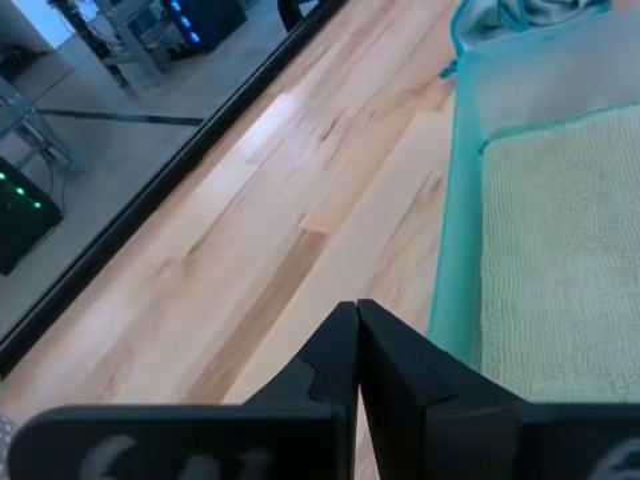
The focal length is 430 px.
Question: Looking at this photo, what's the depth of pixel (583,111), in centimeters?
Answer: 30.5 cm

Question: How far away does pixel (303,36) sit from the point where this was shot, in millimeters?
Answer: 570 mm

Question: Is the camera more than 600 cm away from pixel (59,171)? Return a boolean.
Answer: false

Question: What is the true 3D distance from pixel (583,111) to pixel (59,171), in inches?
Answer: 124.2 in

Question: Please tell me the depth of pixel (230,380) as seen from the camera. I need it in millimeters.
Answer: 280 mm

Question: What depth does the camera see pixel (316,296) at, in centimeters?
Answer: 29.6 cm

